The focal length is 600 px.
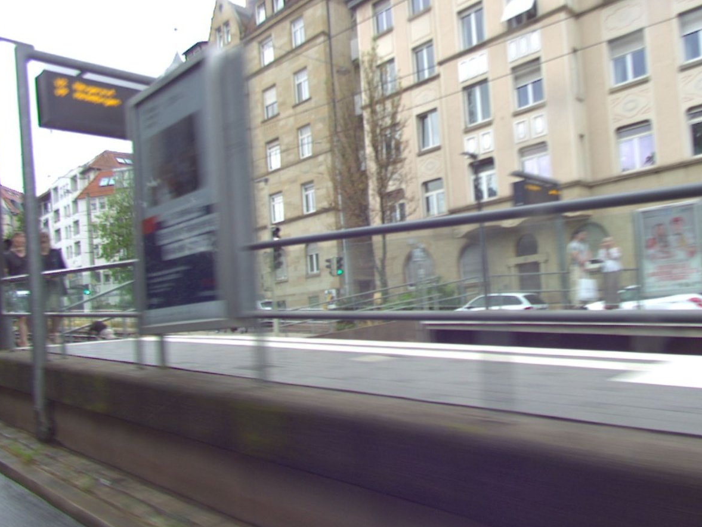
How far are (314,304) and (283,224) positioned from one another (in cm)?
53

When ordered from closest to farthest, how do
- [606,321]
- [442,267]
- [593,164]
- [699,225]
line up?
[442,267] → [606,321] → [699,225] → [593,164]

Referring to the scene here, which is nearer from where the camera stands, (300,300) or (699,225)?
(300,300)

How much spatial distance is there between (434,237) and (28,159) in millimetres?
5286

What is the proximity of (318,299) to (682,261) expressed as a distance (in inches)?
428

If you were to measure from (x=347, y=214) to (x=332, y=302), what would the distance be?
466 millimetres

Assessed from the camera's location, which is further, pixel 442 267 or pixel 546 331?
pixel 546 331

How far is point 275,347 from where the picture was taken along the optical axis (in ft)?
17.6

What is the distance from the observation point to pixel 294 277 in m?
47.5

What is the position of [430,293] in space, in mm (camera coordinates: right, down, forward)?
(379, 137, 2771)

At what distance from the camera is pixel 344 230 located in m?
3.20

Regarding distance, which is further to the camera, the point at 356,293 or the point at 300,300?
the point at 300,300

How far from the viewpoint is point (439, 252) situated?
273 centimetres

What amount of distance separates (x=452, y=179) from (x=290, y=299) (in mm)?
23873

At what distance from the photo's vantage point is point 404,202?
9.34 ft

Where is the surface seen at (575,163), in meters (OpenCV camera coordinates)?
(8.61, -3.71, 22.16)

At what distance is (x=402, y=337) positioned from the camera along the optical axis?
566 centimetres

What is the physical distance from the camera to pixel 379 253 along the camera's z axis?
10.1ft

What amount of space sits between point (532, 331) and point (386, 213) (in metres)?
10.5

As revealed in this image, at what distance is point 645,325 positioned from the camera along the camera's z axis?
33.1 ft

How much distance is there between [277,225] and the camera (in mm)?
3651

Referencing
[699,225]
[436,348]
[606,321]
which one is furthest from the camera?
[699,225]

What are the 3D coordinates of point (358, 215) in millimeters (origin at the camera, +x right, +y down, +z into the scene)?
(48, -238, 3119)
